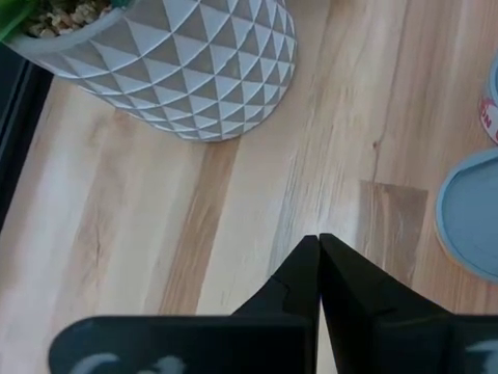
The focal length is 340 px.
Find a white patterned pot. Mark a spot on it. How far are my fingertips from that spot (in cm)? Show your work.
Where the fingertips would meet: at (316, 249), depth ≈ 11.0 cm
White patterned pot: at (186, 60), depth ≈ 15.9 cm
Forward = object depth − fingertip depth = 15.9 − 11.0 = 4.9 cm
Right of the fingertips ≈ -5.7 cm
Down from the fingertips ≈ -8.1 cm
Total distance = √(forward² + right² + down²) = √(4.9² + (-5.7)² + (-8.1)²) = 11.1 cm
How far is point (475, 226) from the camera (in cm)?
16.3
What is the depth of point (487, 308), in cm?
17.7
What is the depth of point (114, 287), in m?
0.26
